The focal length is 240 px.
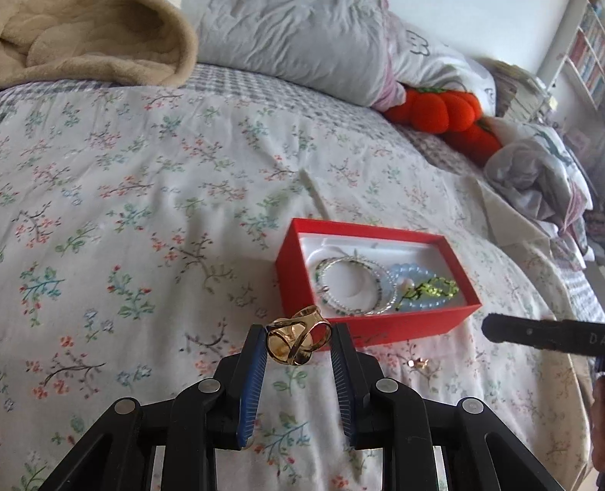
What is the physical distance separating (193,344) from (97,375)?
0.244 feet

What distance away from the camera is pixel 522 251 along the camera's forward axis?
1.531 feet

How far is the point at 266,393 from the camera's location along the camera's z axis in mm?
177

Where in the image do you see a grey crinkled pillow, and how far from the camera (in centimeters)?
[294,43], 55.3 centimeters

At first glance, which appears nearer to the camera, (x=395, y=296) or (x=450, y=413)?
(x=450, y=413)

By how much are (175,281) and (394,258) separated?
0.199m

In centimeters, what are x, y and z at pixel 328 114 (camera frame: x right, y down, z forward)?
(5.1, -26.0, 51.9)

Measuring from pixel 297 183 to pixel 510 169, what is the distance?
0.647 metres

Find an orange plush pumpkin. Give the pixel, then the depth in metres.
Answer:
(439, 108), 0.711 metres

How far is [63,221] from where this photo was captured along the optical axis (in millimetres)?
193

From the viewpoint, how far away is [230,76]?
522 millimetres

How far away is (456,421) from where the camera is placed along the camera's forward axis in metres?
0.061

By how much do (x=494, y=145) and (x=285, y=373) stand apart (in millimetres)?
927

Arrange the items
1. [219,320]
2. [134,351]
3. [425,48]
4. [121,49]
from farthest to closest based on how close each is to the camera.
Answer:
1. [425,48]
2. [121,49]
3. [219,320]
4. [134,351]

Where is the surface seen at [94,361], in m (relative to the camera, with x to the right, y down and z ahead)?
(-0.138, 0.075, 0.138)

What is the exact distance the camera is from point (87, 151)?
0.946 ft

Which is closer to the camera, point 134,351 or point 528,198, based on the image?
point 134,351

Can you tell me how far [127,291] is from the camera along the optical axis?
7.28 inches

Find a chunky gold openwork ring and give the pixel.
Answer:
[297,341]

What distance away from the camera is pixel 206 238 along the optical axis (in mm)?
246
